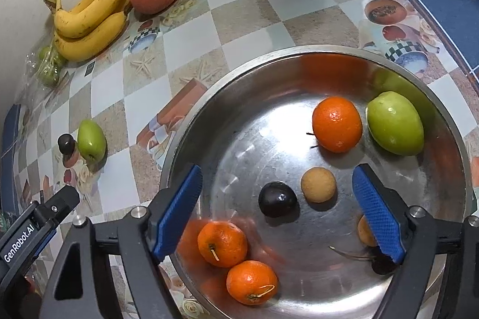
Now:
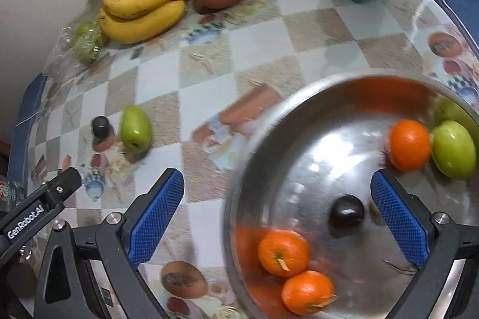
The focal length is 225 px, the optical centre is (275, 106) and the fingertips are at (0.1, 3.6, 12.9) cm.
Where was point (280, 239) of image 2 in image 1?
[213, 230]
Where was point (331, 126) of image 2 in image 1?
[256, 113]
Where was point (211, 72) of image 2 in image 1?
[149, 76]
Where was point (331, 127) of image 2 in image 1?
[257, 114]
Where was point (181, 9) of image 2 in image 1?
[122, 20]
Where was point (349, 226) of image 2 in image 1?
[282, 213]
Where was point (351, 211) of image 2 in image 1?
[279, 199]
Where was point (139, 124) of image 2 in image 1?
[92, 136]
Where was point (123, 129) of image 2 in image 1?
[79, 143]
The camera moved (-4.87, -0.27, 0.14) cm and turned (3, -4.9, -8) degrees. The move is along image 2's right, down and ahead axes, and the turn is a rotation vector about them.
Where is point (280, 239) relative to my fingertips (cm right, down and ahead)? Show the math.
Same point in image 1: (213, 230)
Lens distortion: too large to triangulate
Estimated depth ≈ 13.7 cm
Right of the camera ≈ 0.4 cm
Down from the camera ≈ 9.2 cm
From the fingertips = (right, down, depth) - fingertips = (0.4, 9.2, 13.7) - (0.1, 3.6, 12.9) = (0.3, 5.6, 0.8) cm
Between the fingers? no
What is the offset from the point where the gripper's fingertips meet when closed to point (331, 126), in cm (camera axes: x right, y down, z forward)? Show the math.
Same point in image 1: (256, 113)
Lens distortion: small
Without the rotation = (256, 113) rotated by (-3, 4.9, 8) degrees = (274, 123)
Shift in x = 274 - 331 = -57 px
Pixels from centre = 274 - 275 = -1 px
Depth = (focal length × move right - pixels from centre × move ahead) / shift = (225 × (-4.87) - (-1) × 0.14) / (-57) = (-1095.75 - (-0.14)) / (-57) = -1095.61 / (-57) = 19.2 cm
Right of the camera = (x - centre x) × depth / focal length = (331 - 275) × 19.2 / 225 = 4.8 cm
Down from the camera = (y - centre y) × depth / focal length = (126 - 106) × 19.2 / 225 = 1.7 cm
From the fingertips = (right, down, depth) - fingertips = (4.8, 1.7, 19.2) - (0.1, 3.6, 12.9) = (4.7, -1.9, 6.3) cm
Between the fingers? no
